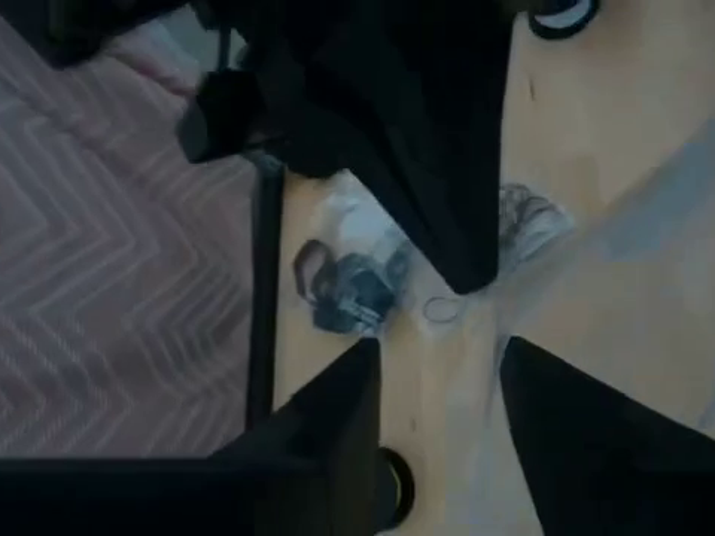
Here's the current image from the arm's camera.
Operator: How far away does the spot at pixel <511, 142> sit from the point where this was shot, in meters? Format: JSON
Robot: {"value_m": 0.435}
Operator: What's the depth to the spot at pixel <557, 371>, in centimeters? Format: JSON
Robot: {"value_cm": 8.2}
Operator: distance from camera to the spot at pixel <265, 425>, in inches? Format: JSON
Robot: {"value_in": 2.7}
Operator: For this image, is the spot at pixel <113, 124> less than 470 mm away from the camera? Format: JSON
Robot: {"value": false}
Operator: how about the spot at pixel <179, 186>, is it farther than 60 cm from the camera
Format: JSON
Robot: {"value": true}
